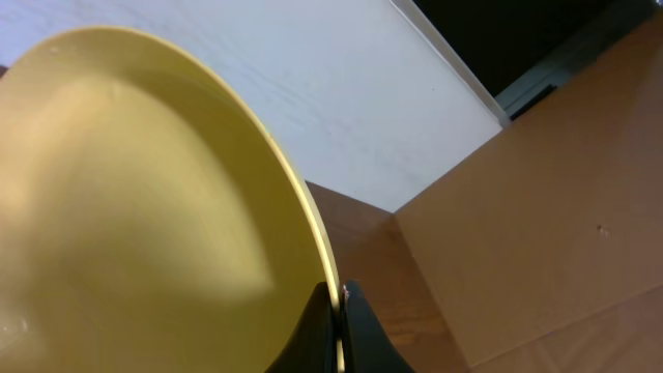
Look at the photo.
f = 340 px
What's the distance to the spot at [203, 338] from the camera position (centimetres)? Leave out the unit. 12.3
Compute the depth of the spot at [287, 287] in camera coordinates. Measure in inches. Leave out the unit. 4.3
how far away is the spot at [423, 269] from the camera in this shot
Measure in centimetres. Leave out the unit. 82.0
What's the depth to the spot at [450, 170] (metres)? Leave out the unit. 0.855
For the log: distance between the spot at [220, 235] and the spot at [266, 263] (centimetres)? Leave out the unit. 2.0
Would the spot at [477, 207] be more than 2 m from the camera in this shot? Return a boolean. False
